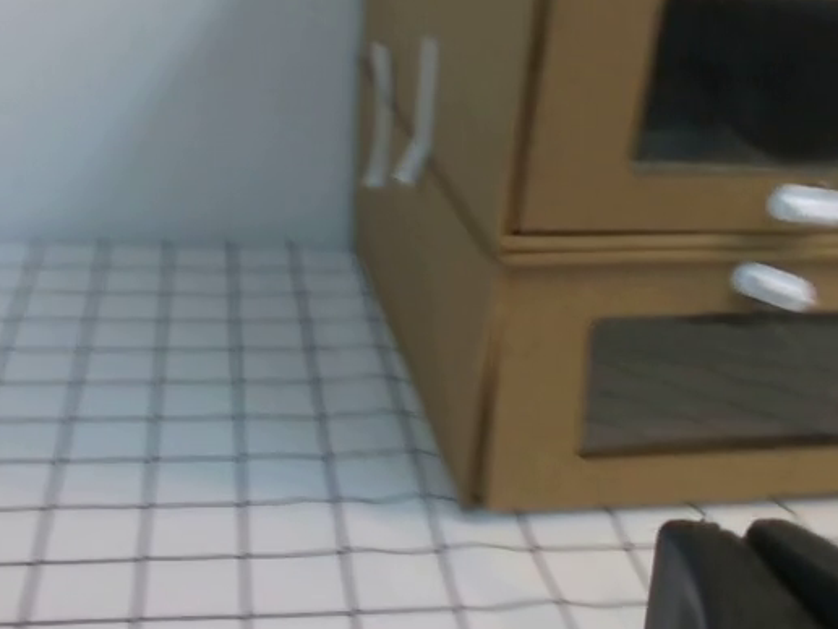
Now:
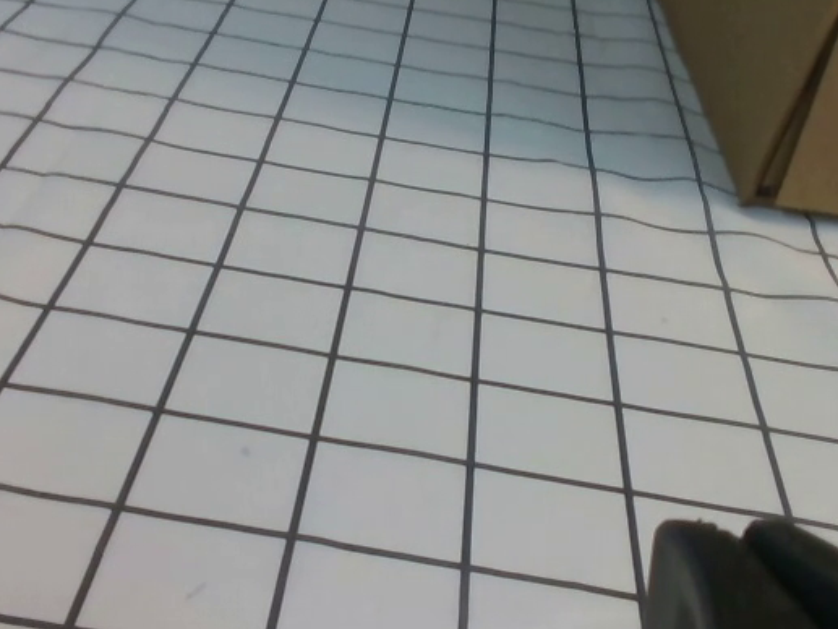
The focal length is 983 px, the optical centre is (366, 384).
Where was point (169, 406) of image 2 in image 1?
out of view
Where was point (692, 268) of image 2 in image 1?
[429, 592]
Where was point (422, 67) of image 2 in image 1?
[179, 416]
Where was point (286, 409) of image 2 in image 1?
out of view
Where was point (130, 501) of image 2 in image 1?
out of view
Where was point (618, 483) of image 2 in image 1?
out of view
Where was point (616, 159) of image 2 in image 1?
[356, 484]
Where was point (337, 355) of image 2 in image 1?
out of view
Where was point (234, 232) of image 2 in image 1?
out of view
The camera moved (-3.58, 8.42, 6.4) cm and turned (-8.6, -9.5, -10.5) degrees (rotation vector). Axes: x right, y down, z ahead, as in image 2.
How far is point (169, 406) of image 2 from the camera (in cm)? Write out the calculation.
Same point in image 1: out of view, so can't triangulate
Estimated depth ≈ 29.9 cm
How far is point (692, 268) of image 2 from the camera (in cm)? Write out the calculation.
Same point in image 1: (429, 592)
Lens distortion: small
Corrected for the turn = (429, 592) rotated by (8.6, 9.5, 10.5) degrees = (566, 468)
Parallax in y = 468 − 268 = 200 px
Pixels from centre = 468 − 384 = 84 px
Depth = (focal length × move down − pixels from centre × move ahead) / parallax = (983 × 8.42 − 84 × 6.4) / 200 = (8276.86 − 537.6) / 200 = 7739.26 / 200 = 38.7 cm
